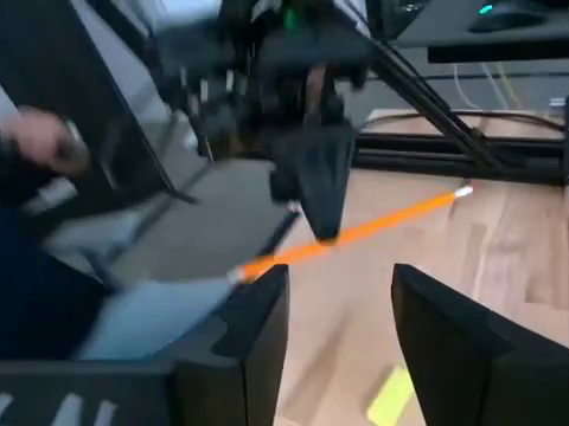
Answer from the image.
| depth of the spot at (506, 37) (inches) | 25.0 |
| depth of the spot at (477, 131) (inches) | 17.5 |
| the spot at (441, 315) depth (inches) | 2.8 |
| the spot at (352, 199)-the spot at (370, 336) closer to camera | spot at (370, 336) |
| camera depth of the spot at (275, 363) (inches) | 3.3 |
| sensor-to-spot at (453, 309) distance (inches) | 2.9 |
| range the spot at (477, 131) to the spot at (506, 37) (inches) | 12.7 |
